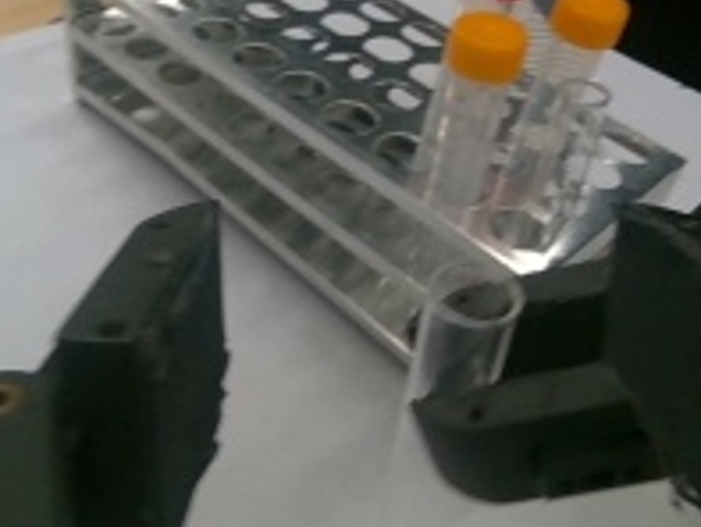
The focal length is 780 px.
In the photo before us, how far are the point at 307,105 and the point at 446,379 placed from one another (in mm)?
142

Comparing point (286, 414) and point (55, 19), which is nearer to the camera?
point (286, 414)

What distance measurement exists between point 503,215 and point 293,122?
0.077 meters

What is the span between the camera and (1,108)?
0.355 metres

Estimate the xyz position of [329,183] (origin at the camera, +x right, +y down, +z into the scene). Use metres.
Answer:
(-0.008, -0.029, 0.277)

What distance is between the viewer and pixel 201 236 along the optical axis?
0.098 metres

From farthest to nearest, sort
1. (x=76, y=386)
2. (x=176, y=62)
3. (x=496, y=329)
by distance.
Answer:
(x=176, y=62) → (x=496, y=329) → (x=76, y=386)

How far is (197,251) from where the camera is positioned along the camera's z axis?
0.095 m

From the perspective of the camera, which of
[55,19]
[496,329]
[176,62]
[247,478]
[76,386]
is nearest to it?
[76,386]

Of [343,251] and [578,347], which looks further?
[343,251]

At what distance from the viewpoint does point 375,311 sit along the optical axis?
0.903ft

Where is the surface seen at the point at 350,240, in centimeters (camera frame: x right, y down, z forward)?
(0.0, -0.8, 26.3)

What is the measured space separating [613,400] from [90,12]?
0.985 feet

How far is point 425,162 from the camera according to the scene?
0.248 meters

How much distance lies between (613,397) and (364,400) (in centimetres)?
15.6

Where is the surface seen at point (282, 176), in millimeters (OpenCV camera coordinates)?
(-25, -32, 281)

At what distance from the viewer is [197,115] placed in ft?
0.988

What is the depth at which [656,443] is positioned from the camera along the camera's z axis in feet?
0.362

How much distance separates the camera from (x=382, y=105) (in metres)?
0.268

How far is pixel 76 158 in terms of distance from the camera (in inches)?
13.27

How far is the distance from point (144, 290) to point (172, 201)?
0.250 m

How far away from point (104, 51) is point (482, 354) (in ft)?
0.817
